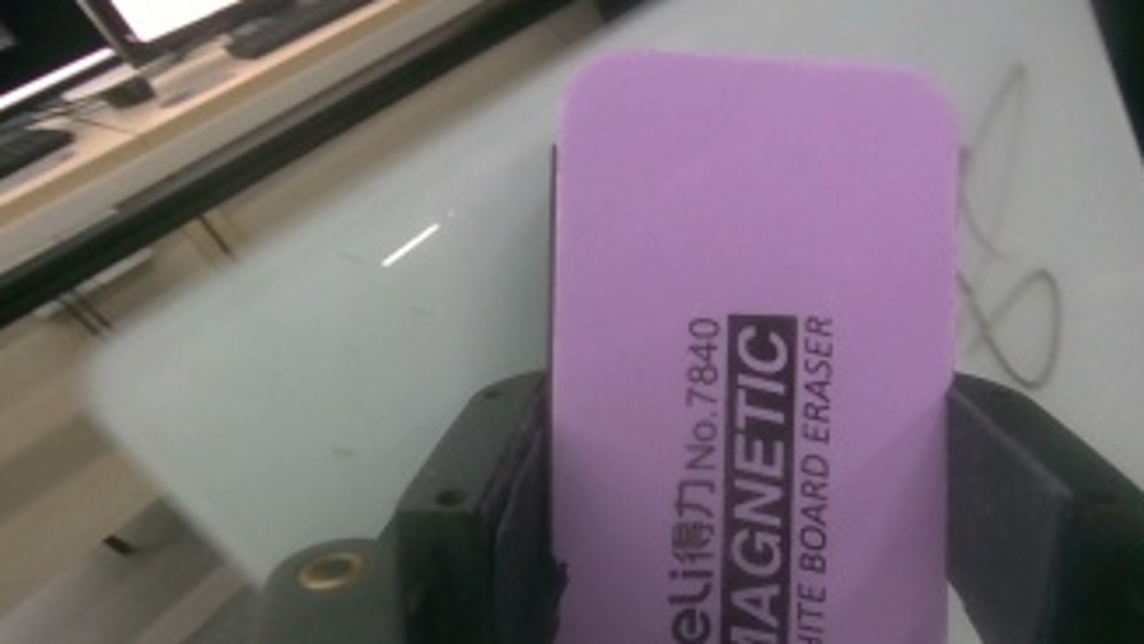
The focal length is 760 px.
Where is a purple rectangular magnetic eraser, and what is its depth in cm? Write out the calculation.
Pixel: (757, 173)
Edges: (555, 425), (943, 434)
Size in pixels = √((943 − 555)² + (434 − 425)²) = 388 px
Real size ≈ 4.4 cm
Depth = focal length × real size ÷ size in pixels = 760 × 4.4 ÷ 388 = 8.6 cm
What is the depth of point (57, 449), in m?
1.159
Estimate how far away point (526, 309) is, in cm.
11.1
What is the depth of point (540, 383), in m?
0.091
